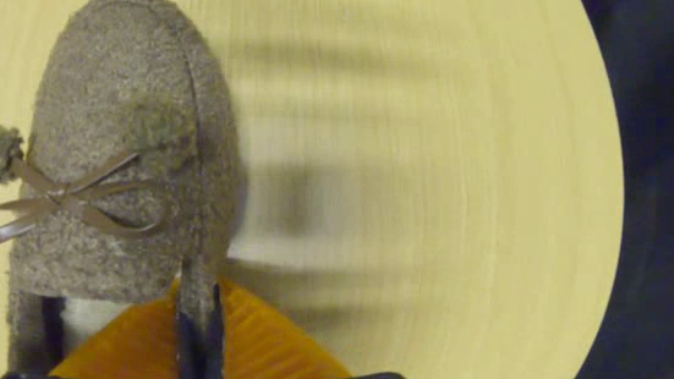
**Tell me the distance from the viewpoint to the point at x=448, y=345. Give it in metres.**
0.190

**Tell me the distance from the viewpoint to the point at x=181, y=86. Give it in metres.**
0.132

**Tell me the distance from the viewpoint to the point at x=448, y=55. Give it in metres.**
0.202

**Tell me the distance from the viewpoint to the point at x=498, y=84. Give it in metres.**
0.209

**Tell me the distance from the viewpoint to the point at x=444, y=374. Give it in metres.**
0.189

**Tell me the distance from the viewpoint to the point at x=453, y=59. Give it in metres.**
0.203

